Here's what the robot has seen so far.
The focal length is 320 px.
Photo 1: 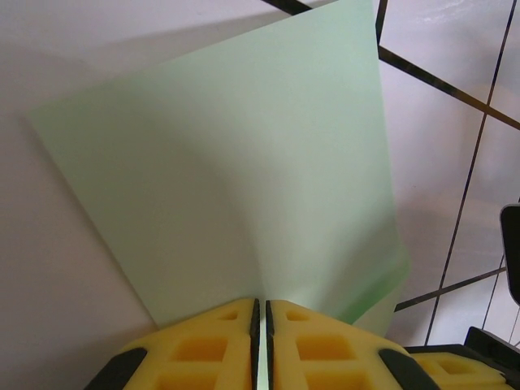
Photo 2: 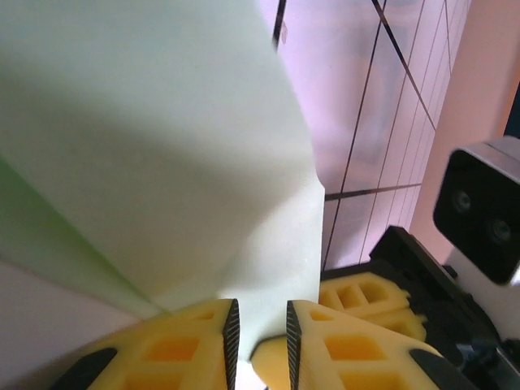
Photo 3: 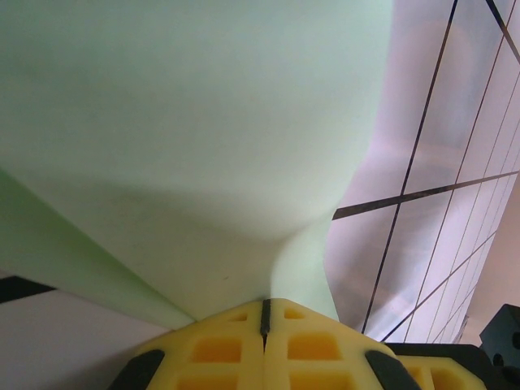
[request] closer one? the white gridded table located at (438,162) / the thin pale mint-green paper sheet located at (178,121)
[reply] the thin pale mint-green paper sheet
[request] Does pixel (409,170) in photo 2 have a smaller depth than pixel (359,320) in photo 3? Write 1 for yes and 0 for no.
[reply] 0
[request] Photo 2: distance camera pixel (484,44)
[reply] roughly 606 mm
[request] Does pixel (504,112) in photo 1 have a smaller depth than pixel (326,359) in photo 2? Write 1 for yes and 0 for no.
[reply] 0
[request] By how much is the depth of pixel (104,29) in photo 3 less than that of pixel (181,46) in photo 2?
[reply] 22 mm
